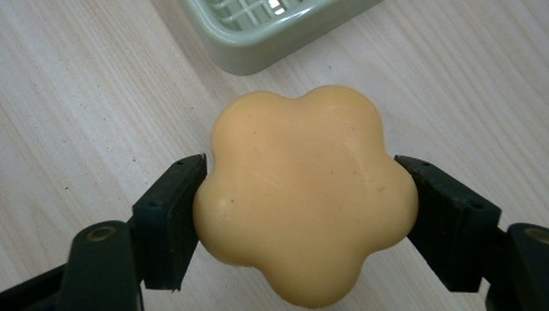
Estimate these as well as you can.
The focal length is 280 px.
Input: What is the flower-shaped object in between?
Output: The flower-shaped object is between the two black gripper jaws.
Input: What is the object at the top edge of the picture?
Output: a pale green slotted dish
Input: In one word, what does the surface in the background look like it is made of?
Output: Wood
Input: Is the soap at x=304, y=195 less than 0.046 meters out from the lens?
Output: Nope.
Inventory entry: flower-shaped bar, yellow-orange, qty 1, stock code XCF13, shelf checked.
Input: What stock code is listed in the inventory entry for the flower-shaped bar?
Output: XCF13
